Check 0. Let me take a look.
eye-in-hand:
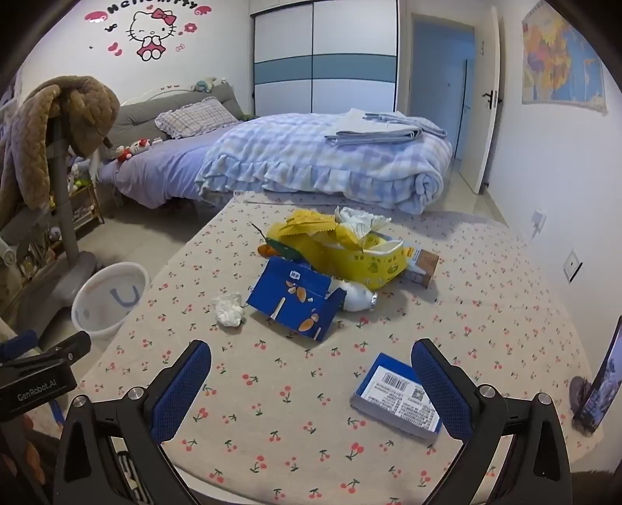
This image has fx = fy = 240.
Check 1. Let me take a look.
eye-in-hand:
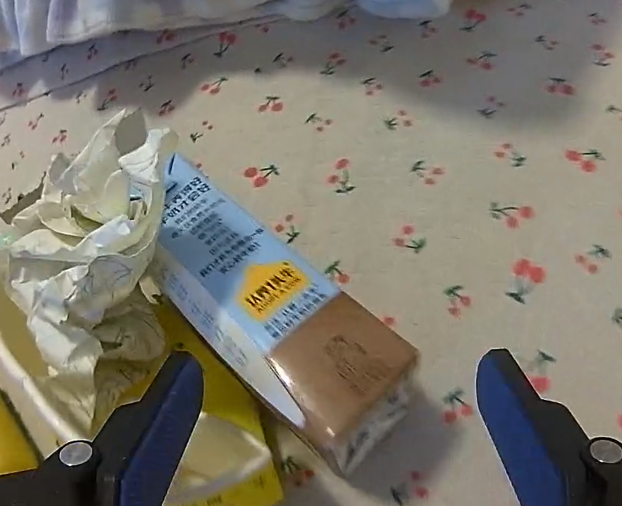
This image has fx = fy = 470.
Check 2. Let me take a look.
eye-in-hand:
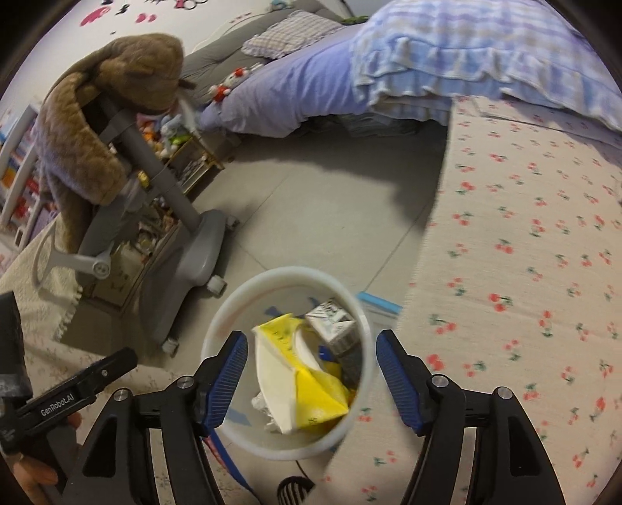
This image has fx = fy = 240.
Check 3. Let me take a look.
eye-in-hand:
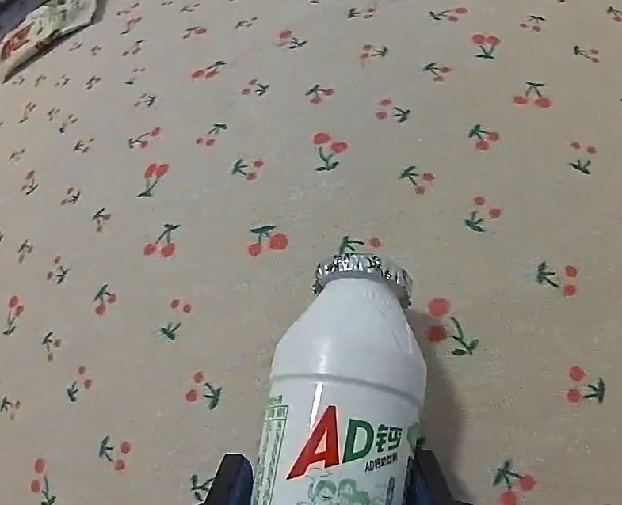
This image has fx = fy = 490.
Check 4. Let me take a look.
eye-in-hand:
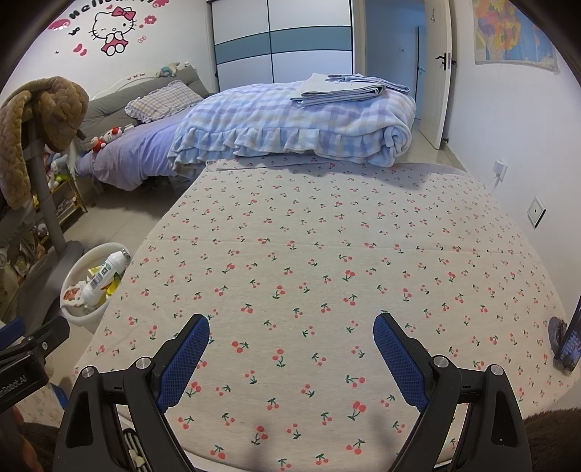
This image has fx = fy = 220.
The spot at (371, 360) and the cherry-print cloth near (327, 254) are 0.15 m apart.
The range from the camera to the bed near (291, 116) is 0.43 m.
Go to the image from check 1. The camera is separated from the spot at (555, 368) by 0.15 m.
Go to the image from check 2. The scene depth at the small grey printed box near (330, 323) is 0.22 m.
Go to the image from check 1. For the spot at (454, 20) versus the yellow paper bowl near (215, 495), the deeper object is the spot at (454, 20).
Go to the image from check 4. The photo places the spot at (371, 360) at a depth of 0.19 m.
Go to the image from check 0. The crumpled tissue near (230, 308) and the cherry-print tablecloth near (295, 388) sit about 0.12 m from each other.
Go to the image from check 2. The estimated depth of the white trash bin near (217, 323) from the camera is 0.25 m.
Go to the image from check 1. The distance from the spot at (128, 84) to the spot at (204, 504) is 0.26 m.
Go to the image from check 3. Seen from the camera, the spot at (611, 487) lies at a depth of 0.10 m.
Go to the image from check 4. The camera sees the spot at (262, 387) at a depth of 0.18 m.
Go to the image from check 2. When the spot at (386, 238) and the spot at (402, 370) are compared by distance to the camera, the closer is the spot at (402, 370).
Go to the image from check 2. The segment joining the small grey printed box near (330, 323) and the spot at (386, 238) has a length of 0.40 m.
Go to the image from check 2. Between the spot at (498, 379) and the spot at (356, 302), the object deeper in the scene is the spot at (356, 302).
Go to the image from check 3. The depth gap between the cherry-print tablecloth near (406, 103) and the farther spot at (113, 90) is 0.07 m.
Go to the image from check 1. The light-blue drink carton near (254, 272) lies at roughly 0.14 m from the camera.
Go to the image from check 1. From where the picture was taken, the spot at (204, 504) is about 0.13 m away.
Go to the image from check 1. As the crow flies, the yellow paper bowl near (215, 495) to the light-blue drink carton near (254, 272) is 0.07 m.
